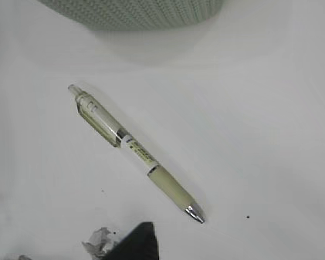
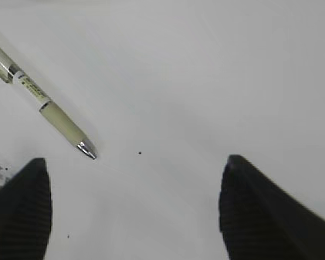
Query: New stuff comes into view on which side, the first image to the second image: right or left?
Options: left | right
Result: right
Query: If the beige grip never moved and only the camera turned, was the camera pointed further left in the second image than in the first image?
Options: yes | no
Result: no
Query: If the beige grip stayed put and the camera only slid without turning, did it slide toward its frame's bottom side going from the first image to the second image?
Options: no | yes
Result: yes
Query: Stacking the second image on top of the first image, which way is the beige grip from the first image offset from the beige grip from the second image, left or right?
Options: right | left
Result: right
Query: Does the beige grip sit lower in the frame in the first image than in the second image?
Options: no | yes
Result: yes
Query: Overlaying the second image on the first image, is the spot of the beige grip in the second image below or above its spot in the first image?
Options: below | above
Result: above
